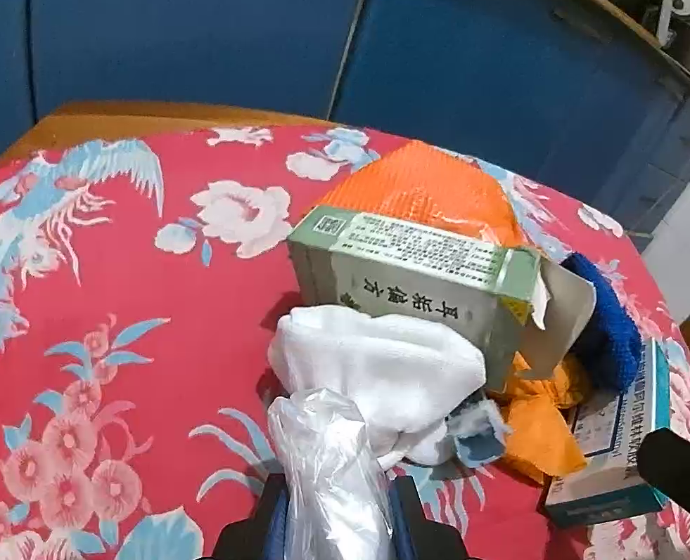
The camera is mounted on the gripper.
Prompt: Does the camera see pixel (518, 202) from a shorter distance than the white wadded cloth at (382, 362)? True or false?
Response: False.

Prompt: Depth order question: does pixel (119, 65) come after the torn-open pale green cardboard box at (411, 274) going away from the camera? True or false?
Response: True.

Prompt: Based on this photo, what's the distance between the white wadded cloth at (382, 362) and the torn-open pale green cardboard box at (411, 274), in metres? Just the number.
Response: 0.03

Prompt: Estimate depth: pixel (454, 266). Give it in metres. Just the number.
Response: 0.13

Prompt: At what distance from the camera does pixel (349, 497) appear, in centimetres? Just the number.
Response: 9

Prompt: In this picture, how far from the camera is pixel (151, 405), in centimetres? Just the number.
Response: 15

